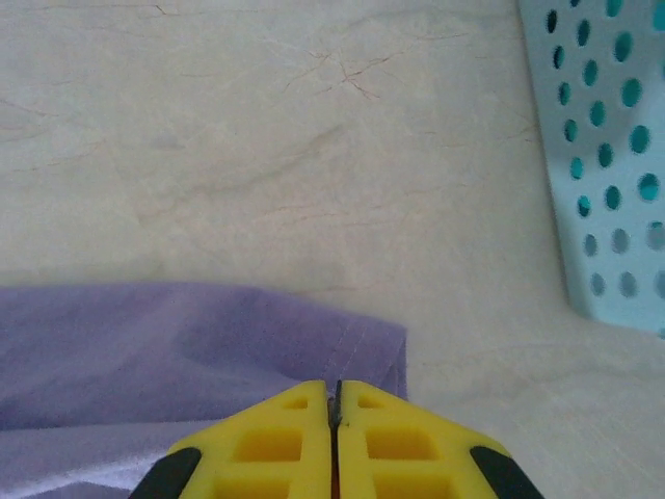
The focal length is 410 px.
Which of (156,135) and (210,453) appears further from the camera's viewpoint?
(156,135)

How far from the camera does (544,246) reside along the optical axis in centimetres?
17.7

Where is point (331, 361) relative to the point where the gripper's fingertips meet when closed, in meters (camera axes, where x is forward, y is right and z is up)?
(0.074, 0.000, -0.010)

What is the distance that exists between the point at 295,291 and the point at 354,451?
0.11 meters

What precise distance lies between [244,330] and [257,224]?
44 mm

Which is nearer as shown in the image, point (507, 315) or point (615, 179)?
point (615, 179)

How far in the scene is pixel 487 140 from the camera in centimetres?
18.0

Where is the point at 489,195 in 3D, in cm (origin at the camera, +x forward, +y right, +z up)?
(17.8, 7.1, 2.4)

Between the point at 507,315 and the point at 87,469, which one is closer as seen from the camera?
the point at 87,469

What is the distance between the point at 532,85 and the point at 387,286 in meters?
0.11

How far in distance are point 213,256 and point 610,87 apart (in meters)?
0.15

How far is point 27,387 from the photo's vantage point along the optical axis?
15.6cm

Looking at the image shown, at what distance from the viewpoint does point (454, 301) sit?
0.569ft

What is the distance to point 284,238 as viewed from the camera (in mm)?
172

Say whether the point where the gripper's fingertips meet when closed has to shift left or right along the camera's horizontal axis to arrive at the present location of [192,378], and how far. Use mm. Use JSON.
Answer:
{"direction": "left", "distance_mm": 54}

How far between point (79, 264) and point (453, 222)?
0.16m

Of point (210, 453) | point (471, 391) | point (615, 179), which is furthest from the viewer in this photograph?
point (471, 391)

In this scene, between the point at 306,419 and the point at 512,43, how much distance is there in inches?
7.43

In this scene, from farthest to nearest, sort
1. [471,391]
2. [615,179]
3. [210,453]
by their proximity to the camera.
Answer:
[471,391] > [615,179] > [210,453]

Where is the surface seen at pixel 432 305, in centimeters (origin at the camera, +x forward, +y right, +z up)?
(17.3, 4.4, -2.3)

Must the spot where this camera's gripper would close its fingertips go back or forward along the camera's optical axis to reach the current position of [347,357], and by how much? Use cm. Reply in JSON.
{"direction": "forward", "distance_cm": 7.4}

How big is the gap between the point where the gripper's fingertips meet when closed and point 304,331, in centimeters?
7.5

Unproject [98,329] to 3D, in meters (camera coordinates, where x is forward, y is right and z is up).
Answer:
(0.162, -0.092, -0.031)

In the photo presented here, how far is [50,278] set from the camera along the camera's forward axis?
0.546ft

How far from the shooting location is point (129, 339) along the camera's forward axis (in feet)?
0.53

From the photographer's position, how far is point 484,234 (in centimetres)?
17.6

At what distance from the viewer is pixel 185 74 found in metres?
0.18
